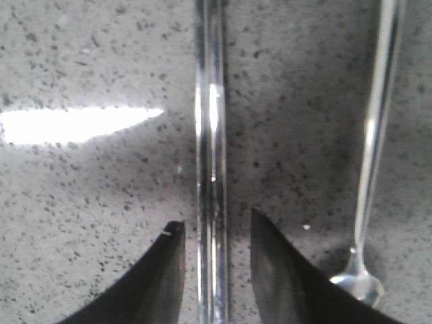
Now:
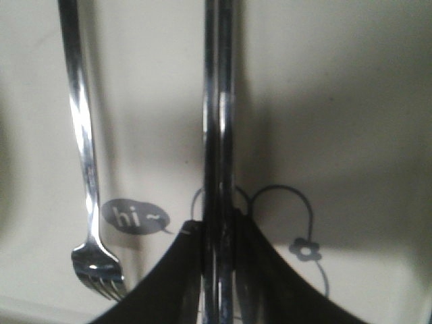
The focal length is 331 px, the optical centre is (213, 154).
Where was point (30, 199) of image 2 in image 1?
out of view
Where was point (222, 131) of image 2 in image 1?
moved
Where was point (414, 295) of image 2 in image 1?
out of view
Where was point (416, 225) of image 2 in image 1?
out of view
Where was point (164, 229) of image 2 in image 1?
out of view
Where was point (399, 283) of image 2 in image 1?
out of view
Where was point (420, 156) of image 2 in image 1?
out of view
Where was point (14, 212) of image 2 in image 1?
out of view
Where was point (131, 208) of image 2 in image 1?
out of view
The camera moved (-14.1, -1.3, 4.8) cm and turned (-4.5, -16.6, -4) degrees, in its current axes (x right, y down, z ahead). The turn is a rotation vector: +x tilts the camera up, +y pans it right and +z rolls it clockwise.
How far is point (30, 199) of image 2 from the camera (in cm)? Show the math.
Same point in image 1: out of view, so can't triangulate
Depth ≈ 15.8 cm
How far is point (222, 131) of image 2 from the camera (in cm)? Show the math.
Same point in image 1: it moved, so can't triangulate
Depth ≈ 11.4 cm
